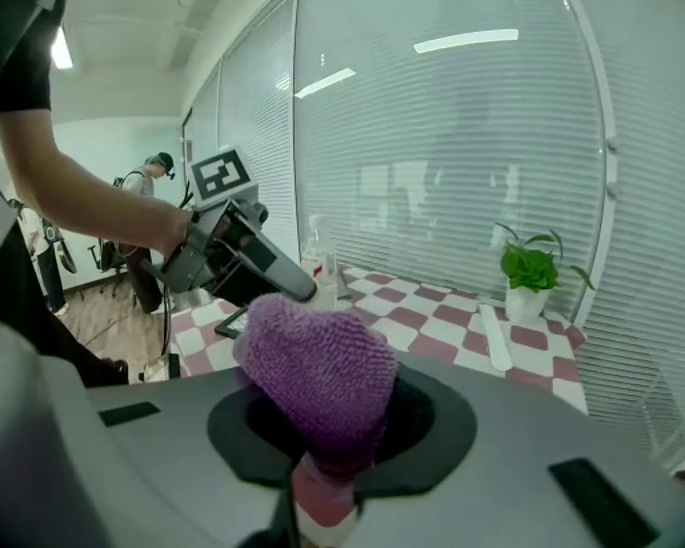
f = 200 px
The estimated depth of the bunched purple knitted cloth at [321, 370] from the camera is 0.071 m.
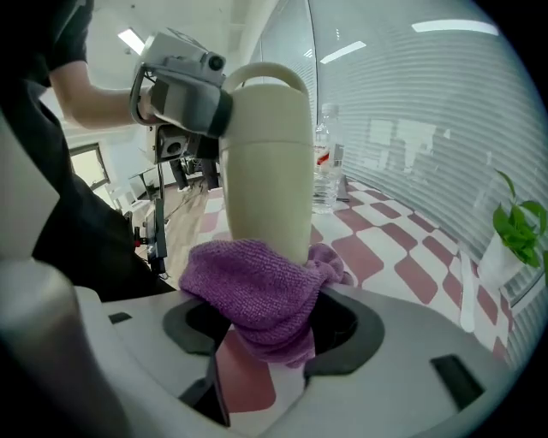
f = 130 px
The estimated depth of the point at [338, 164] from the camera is 0.229 m.
